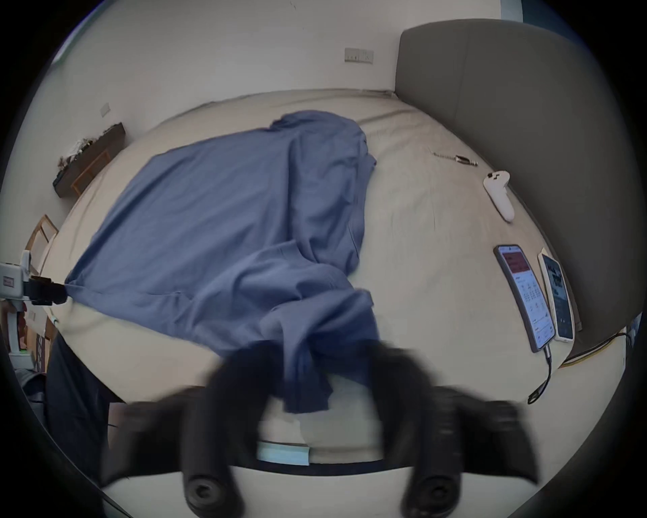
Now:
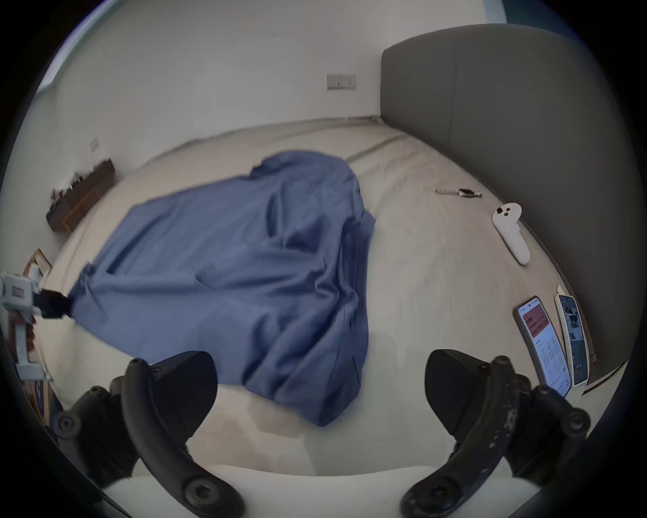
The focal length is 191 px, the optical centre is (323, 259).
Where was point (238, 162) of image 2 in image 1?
[258, 118]
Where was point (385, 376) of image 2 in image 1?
[377, 264]
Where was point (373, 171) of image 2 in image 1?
[380, 132]
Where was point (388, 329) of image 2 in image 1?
[381, 231]
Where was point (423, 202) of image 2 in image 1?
[420, 158]
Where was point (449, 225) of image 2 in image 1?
[440, 176]
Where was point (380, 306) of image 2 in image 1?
[375, 216]
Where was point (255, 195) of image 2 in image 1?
[275, 143]
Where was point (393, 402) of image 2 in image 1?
[384, 285]
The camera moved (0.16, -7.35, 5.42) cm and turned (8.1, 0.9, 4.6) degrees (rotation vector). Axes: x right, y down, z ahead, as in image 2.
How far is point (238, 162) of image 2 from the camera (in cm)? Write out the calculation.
Match in image 1: (258, 118)
Lens distortion: too large to triangulate
Estimated depth ≈ 49.9 cm
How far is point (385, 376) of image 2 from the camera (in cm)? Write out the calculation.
Match in image 1: (377, 264)
Lens distortion: too large to triangulate
Estimated depth ≈ 14.1 cm
